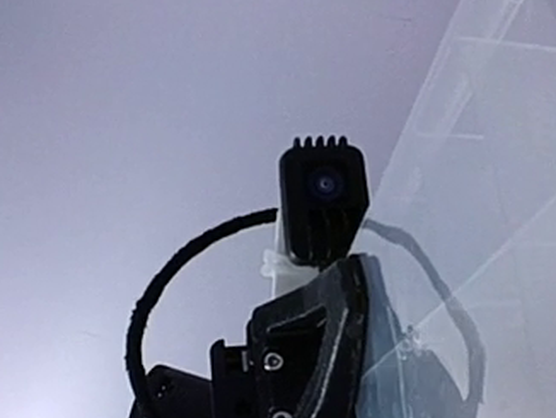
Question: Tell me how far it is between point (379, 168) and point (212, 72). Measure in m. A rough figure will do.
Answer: 0.24

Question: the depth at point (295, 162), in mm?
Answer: 245

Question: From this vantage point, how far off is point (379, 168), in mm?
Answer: 683

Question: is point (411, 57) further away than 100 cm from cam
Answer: no

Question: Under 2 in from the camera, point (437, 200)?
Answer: no

